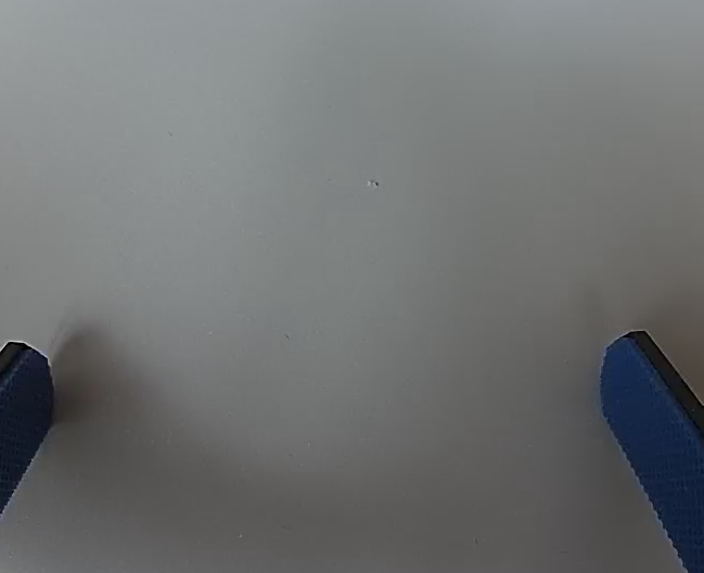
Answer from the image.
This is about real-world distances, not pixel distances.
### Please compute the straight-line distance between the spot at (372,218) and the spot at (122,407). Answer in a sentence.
The straight-line distance between the spot at (372,218) and the spot at (122,407) is 6.1 cm.

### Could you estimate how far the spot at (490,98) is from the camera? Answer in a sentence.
The distance between the lens and the spot at (490,98) is 14.8 cm.

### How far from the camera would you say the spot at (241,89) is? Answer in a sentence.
The range from the camera to the spot at (241,89) is 14.8 cm.

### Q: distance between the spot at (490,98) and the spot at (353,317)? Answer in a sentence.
Measured in 3D, the distance from the spot at (490,98) to the spot at (353,317) is 6.3 cm.

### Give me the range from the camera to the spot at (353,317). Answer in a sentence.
The camera is separated from the spot at (353,317) by 12.5 cm.

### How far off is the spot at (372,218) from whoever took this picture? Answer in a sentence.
The range from the camera to the spot at (372,218) is 13.4 cm.

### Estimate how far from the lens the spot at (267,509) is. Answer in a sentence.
The camera is separated from the spot at (267,509) by 10.9 cm.

